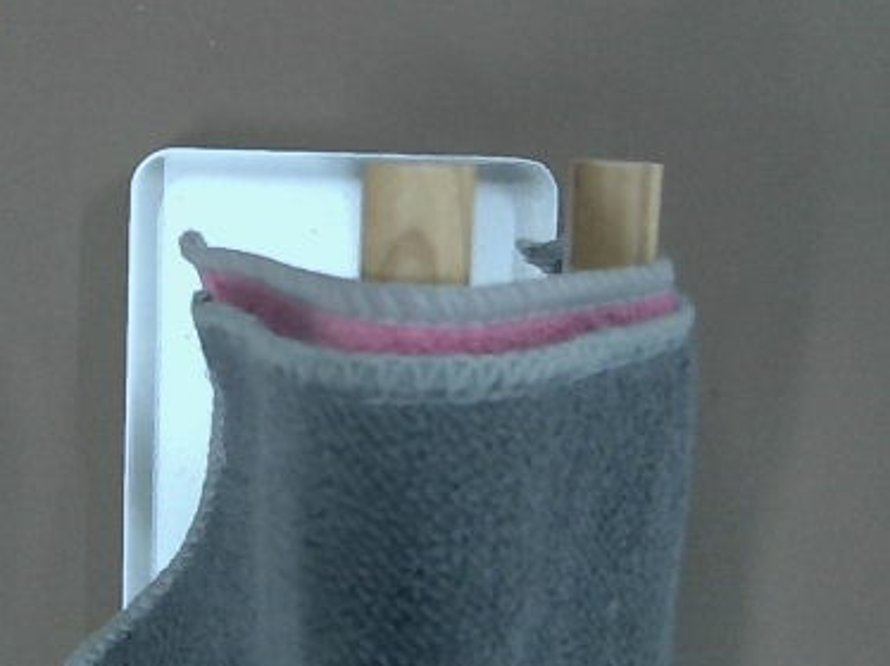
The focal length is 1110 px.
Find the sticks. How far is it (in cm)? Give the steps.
Pixel: (417, 222)
Endpoints: (418, 162), (418, 281)
Size in pixels = 281 - 162 = 119 px
Physical size ~ 1.5 cm
Distance = focal length * physical size / size in pixels = 1110 * 1.5 / 119 = 14.0 cm
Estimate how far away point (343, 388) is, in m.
0.136
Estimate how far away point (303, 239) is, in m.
0.273
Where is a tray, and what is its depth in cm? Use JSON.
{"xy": [155, 367], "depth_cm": 27.0}
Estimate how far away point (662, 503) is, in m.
0.153
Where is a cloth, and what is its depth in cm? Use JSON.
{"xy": [441, 557], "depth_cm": 13.7}
